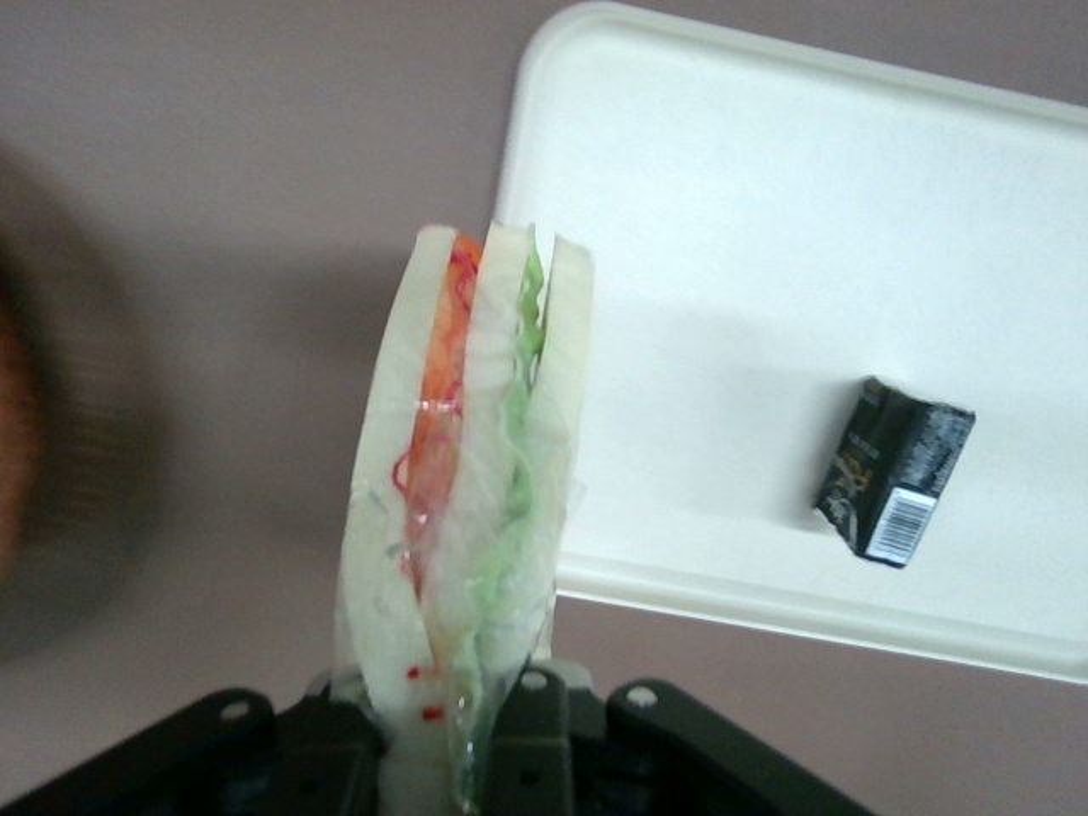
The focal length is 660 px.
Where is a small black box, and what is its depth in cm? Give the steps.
Location: (901, 446)
Edge pixels: (855, 553), (920, 400)
Size in pixels = √((920 - 855)² + (553 - 400)²) = 166 px
True size ≈ 7.1 cm
Distance from the camera = focal length × true size / size in pixels = 660 × 7.1 / 166 = 28.2 cm
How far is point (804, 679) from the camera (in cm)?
36.1
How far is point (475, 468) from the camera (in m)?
0.118
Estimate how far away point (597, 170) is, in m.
0.295
